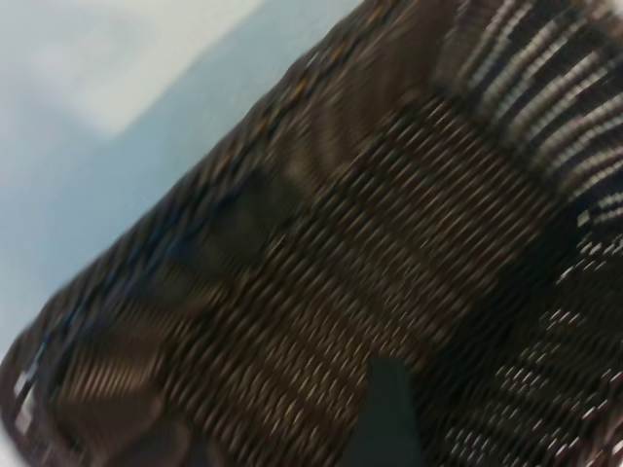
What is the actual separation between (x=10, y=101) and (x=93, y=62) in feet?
0.177

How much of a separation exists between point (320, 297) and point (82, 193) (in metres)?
0.162

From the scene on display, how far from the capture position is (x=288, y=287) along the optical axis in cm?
33.1

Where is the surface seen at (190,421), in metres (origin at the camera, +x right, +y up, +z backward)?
(-0.078, -0.124, -0.311)

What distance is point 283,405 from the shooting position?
0.322 metres

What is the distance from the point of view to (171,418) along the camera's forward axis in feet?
1.011

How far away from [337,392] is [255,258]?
0.336 feet

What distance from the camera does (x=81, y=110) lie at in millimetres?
313

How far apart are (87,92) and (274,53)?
0.122 m

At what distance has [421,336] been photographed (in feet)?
1.125

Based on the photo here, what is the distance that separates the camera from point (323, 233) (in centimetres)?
33.8

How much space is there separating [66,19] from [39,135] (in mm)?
77

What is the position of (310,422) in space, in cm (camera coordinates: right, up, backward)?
(-0.5, -13.0, -32.4)

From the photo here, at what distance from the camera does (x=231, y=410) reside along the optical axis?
316mm

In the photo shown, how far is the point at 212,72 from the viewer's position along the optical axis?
332mm

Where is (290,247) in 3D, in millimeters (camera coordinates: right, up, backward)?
(-18, -18, -332)

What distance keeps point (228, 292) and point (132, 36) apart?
6.87 inches

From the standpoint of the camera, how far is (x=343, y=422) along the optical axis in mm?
326
